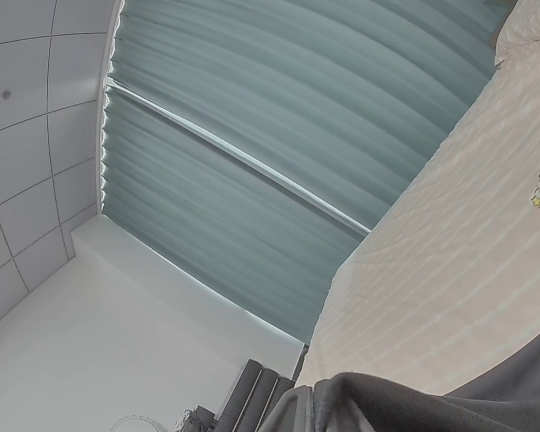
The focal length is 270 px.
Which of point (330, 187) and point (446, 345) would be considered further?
point (330, 187)

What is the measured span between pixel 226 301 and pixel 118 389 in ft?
4.61

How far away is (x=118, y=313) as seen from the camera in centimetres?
248.7

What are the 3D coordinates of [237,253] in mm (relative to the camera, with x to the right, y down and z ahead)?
(-301, 341, 2460)

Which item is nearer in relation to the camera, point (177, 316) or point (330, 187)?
point (330, 187)

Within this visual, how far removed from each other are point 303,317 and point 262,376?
721 mm

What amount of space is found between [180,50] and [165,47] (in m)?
0.15

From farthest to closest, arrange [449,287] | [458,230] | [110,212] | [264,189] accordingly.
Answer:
[110,212] > [264,189] > [458,230] > [449,287]

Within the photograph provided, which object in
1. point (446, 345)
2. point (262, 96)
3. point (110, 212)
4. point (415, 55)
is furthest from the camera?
point (110, 212)

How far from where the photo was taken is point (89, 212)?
2.89m

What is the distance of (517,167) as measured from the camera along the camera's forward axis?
468 millimetres

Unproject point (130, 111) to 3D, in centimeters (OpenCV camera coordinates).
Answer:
(-123.2, -92.7, 220.2)

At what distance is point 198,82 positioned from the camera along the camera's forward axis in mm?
1847

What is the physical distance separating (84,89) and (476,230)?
2823 mm

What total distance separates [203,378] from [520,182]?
275.8 cm

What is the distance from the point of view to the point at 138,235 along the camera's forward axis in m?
2.94

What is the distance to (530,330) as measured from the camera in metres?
0.25

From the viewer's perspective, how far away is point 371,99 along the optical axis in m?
1.47

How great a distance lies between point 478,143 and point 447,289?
0.57 m

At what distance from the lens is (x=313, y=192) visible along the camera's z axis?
1.88m

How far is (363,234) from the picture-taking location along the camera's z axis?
1840mm

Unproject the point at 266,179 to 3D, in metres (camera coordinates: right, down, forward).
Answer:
(-0.031, -0.267, 1.982)
